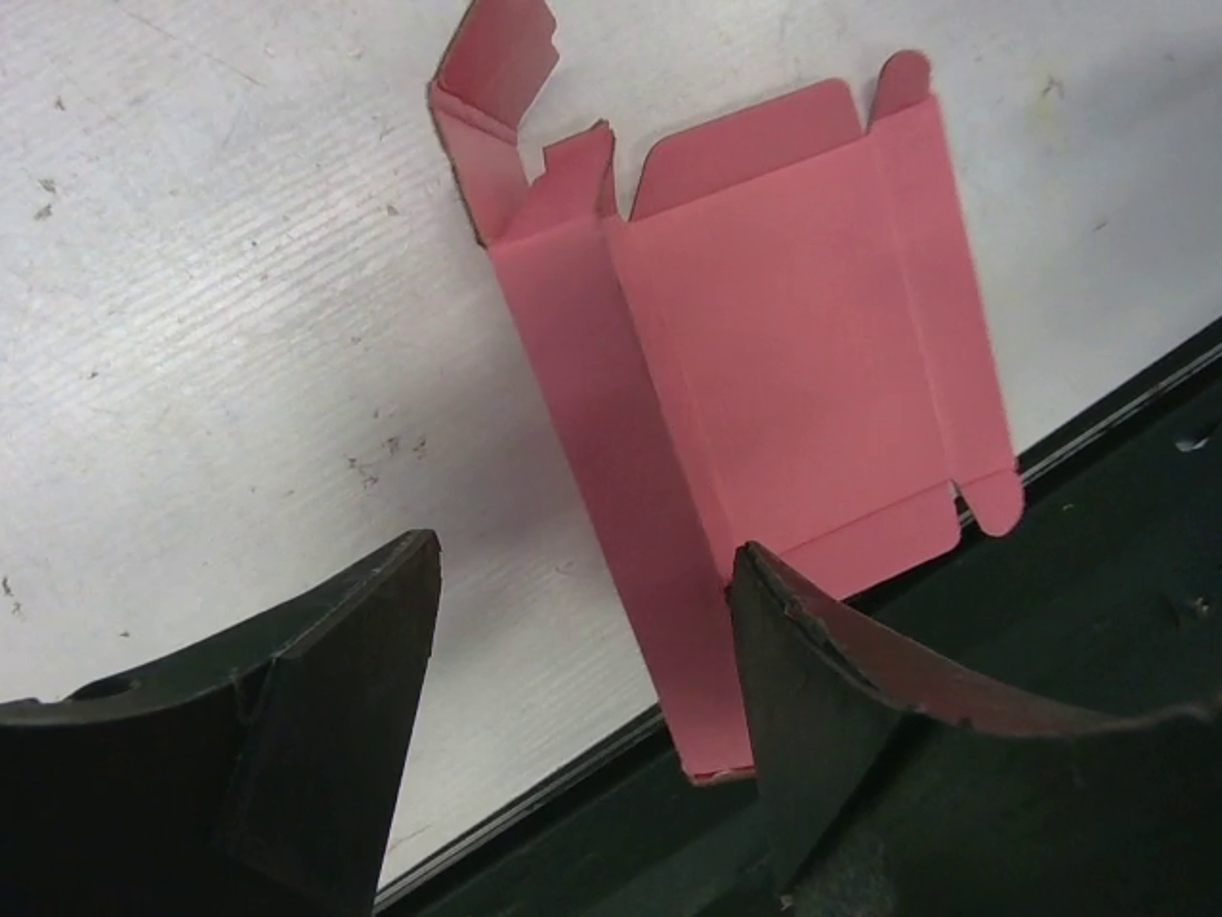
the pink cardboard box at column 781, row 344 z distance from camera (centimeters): 23.5
